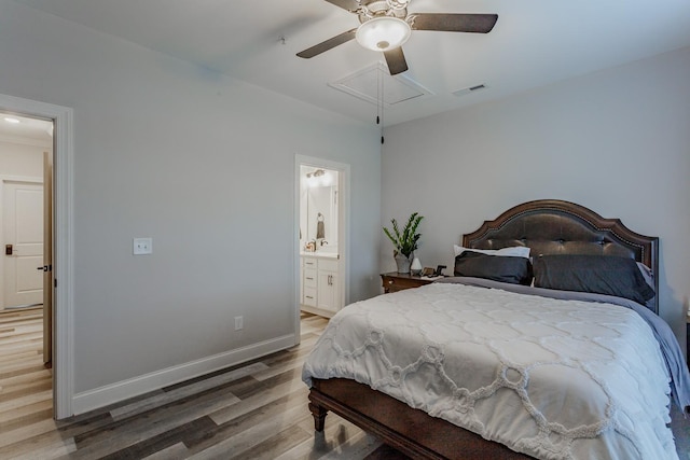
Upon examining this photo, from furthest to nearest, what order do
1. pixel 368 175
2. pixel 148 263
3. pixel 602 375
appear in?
pixel 368 175
pixel 148 263
pixel 602 375

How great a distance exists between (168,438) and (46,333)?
198 cm

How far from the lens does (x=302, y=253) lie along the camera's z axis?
17.0 feet

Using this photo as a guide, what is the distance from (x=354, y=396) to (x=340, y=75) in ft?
8.71

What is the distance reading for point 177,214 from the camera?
2859mm

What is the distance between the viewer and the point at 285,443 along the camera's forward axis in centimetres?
206

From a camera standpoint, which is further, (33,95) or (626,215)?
(626,215)

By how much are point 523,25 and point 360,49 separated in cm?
115

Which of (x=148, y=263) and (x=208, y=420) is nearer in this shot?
(x=208, y=420)

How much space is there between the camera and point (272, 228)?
3.52 metres

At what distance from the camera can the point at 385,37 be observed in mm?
1823

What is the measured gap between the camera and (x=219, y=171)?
10.2 feet

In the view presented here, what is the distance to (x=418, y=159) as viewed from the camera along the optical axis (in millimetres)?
4379

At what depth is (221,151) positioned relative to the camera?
3.13 metres

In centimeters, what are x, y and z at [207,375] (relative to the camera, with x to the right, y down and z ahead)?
(-121, 128, 299)

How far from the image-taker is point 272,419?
90.9 inches

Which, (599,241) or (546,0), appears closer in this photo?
(546,0)

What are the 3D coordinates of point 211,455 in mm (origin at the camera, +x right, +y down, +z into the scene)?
(-758, 1283, 1943)

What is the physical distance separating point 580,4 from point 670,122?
1405mm

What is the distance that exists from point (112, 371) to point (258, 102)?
261cm

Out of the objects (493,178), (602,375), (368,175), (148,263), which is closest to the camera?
(602,375)

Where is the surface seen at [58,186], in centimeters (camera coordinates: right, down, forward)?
(-192, -29, 229)

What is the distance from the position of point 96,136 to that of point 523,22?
308cm
